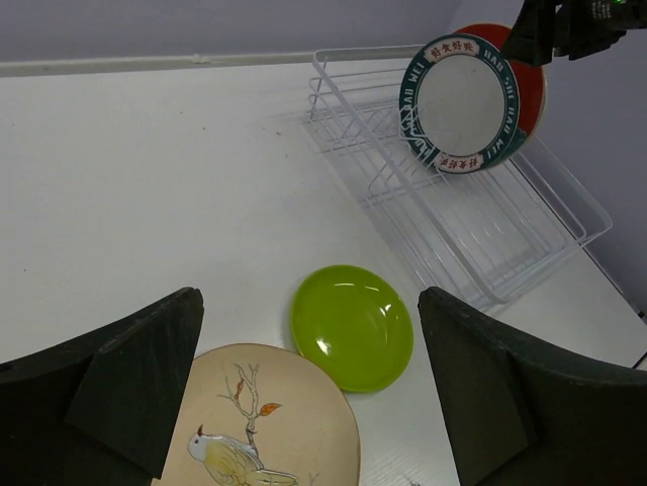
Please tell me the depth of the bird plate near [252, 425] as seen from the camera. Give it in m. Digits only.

0.369

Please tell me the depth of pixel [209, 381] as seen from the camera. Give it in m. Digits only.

0.371

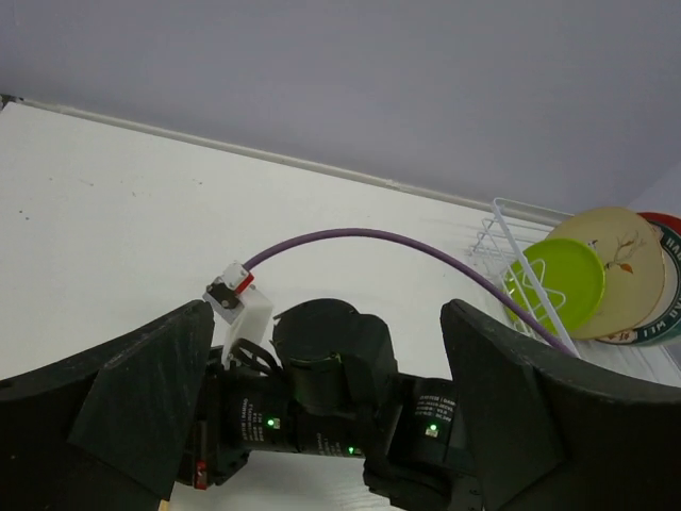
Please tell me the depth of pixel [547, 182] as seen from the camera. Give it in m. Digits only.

0.853

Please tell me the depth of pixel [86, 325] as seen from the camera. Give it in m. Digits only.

0.411

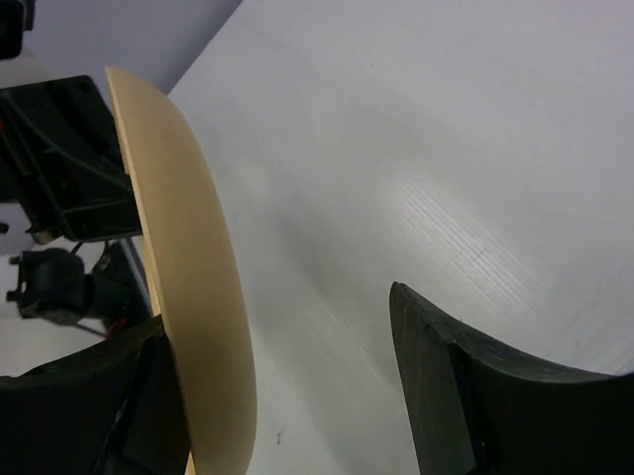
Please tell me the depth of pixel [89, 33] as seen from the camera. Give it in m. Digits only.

0.575

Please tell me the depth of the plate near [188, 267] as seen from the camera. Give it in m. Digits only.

0.103

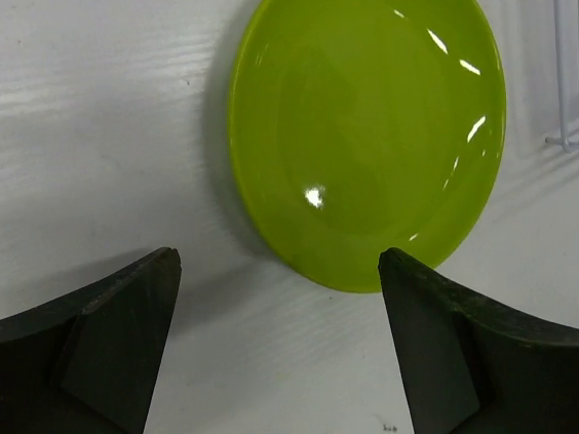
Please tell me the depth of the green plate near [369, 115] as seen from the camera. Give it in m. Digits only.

0.187

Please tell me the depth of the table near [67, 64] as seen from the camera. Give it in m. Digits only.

0.133

